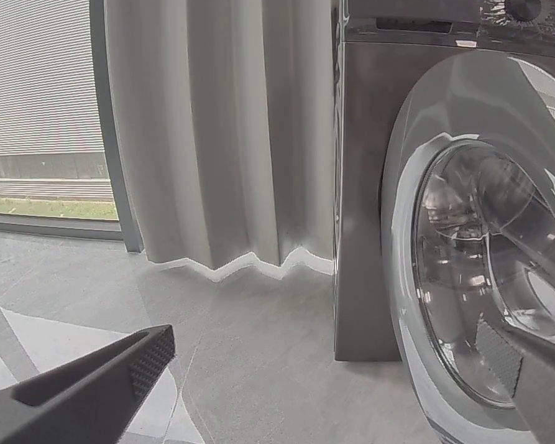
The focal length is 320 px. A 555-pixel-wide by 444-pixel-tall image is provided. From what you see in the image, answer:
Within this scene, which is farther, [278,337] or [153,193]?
[153,193]

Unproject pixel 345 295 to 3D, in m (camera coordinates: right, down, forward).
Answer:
(0.136, 0.154, 0.660)

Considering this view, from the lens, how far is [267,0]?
0.727 meters

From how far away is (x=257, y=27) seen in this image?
0.761m

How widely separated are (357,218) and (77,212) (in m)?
1.465

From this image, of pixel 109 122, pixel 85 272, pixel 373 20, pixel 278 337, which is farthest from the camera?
pixel 85 272

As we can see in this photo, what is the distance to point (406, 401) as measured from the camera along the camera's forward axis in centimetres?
65.8

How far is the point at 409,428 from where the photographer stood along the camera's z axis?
0.600 m

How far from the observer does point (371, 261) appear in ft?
1.993

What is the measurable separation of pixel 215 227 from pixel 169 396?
52.0 cm

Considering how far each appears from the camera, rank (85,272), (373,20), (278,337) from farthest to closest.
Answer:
(85,272), (278,337), (373,20)

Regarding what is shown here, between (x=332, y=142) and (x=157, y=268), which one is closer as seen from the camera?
(x=332, y=142)

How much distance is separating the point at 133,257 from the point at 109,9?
0.888m

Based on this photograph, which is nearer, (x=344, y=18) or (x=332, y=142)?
(x=344, y=18)

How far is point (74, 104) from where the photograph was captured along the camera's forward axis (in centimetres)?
120.0

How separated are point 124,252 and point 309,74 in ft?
3.270

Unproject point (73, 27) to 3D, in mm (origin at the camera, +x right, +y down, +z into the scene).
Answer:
(-830, -722, 1024)

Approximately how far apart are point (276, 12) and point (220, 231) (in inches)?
27.28

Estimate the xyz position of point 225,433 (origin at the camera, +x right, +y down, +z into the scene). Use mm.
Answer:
(-116, 448, 638)

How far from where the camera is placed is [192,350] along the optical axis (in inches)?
33.30

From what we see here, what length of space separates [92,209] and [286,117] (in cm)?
111.5

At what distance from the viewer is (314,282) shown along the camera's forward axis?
1.075 metres

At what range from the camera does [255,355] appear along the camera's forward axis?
0.825 m
